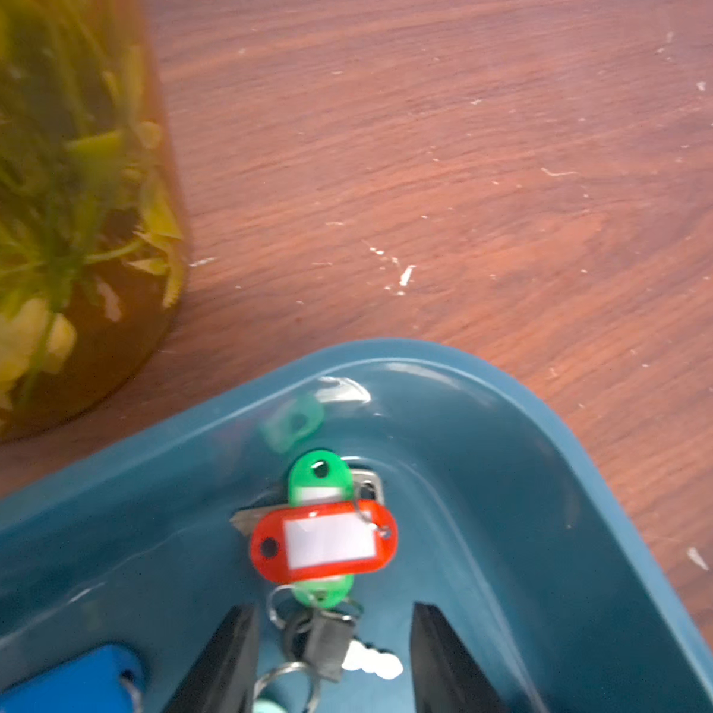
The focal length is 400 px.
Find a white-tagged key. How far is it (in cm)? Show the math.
Location: (367, 659)
Opposite edges: (347, 653), (401, 673)
Span in pixels = sqrt((401 - 347)**2 + (673 - 653)**2) = 58 px
Real span ~ 1.9 cm
Depth = focal length * real span / span in pixels = 400 * 1.9 / 58 = 13.1 cm
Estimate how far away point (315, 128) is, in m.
0.184
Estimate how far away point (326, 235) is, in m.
0.171
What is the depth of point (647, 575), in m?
0.087
